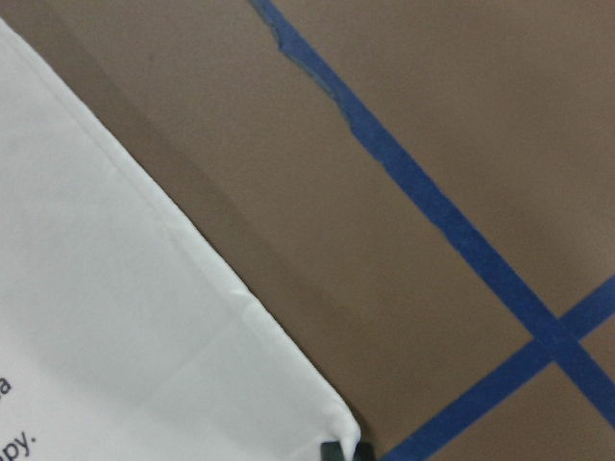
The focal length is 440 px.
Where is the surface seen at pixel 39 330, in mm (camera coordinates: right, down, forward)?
(-108, 41, 178)

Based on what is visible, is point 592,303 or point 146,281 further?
point 146,281

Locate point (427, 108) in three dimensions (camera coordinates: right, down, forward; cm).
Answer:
(4.2, -4.3, 15.8)

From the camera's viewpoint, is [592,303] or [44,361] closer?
[592,303]

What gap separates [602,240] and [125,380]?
180 millimetres

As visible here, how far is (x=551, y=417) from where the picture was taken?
0.153 metres

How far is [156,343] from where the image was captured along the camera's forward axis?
0.170m

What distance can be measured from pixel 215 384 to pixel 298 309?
0.138ft

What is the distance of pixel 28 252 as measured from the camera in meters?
0.179

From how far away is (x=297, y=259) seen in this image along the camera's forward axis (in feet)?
0.542

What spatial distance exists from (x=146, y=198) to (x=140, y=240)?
16mm

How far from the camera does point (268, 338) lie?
16.4 cm

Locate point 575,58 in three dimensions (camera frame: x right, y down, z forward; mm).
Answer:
(91, -58, 151)

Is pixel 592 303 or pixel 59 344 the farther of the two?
pixel 59 344

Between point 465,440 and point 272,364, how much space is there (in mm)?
73

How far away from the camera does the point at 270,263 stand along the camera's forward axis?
0.167 metres

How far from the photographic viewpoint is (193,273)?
169 mm

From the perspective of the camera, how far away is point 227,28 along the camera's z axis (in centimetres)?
16.8

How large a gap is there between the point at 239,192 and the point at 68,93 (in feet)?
0.265

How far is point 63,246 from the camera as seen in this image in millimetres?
176

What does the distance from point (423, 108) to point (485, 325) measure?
80 millimetres
